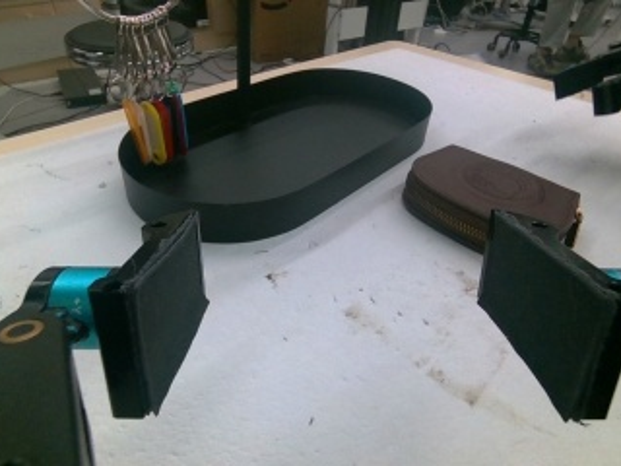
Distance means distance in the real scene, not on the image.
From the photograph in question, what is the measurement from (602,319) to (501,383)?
0.146 metres

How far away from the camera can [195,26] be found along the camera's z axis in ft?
8.338

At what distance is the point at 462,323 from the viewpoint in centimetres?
22.4

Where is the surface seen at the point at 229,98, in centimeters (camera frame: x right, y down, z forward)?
(-7.3, -12.2, 37.8)

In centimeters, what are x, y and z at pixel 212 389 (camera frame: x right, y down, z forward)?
(-4.3, 6.9, 18.4)

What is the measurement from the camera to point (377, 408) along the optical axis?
182mm

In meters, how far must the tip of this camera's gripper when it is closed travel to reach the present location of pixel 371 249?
0.156

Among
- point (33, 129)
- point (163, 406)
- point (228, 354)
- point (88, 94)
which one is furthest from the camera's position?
point (88, 94)

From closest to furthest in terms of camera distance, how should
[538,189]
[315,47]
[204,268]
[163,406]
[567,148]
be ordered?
[163,406] → [204,268] → [538,189] → [567,148] → [315,47]

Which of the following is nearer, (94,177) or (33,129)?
(94,177)

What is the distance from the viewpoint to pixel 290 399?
0.600 ft

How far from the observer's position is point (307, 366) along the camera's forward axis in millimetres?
197

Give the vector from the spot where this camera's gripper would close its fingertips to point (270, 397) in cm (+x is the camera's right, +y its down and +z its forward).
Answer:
(-2.5, 6.4, 6.9)

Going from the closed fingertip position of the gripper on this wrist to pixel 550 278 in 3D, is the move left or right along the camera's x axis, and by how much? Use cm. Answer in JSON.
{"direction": "right", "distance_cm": 3.8}

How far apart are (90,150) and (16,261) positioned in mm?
136

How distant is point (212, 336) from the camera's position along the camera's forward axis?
206mm

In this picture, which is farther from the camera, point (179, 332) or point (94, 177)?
point (94, 177)

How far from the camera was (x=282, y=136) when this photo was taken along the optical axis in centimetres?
38.3

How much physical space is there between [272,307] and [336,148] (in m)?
0.193

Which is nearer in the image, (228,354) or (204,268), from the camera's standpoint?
(228,354)

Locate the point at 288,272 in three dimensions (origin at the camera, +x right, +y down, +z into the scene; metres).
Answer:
(-0.013, 0.023, 0.246)

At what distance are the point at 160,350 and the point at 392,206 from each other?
0.811 feet

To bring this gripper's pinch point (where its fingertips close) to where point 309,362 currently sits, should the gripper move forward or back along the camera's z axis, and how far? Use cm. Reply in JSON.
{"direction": "forward", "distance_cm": 8.5}

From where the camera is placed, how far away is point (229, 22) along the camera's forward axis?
8.617ft

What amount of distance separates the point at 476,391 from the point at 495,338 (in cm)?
3.6

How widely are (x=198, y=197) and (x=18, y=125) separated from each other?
6.096ft

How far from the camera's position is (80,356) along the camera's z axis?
19.2 cm
